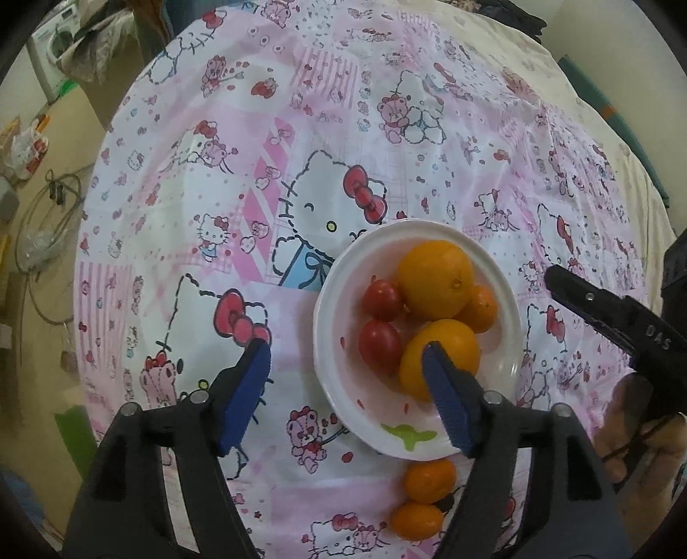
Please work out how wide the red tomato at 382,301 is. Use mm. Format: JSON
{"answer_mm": 30}
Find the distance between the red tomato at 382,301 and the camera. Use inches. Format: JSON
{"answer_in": 7.5}
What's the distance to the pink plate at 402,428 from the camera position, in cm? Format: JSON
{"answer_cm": 17.6}
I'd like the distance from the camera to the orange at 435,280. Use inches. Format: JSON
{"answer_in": 7.0}
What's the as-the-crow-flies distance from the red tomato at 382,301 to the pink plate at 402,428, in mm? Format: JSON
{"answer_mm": 100}
